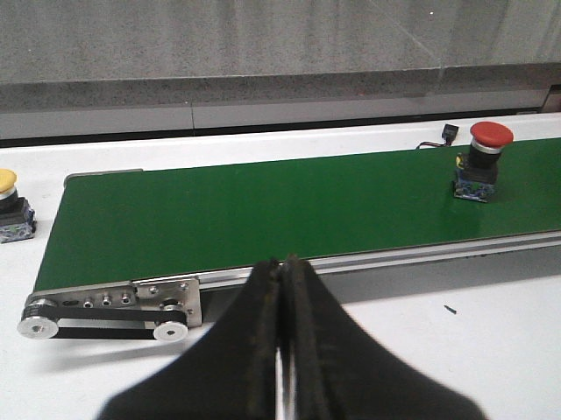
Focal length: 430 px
1. Relative to where the hand is now, is the green conveyor @ [133, 225] left or right?
Left
2. How much left-right adjustment before the fingers are lined up with the red button @ [492, 135]?
Right by 21.1 centimeters
3. Give the along-axis distance from the fingertip plane to the green conveyor @ [133, 225].
Approximately 27.2 centimeters
4. Please report the distance between the lens and the yellow button @ [9, 177].
Approximately 44.4 centimeters
5. Report the distance the red button @ [492, 135] lies ahead of the fingertips along the gripper's heading.
Approximately 31.8 centimeters
6. How far do the fingertips need to slide left or right to match up with the yellow button @ [9, 177]?
Left by 27.2 centimeters
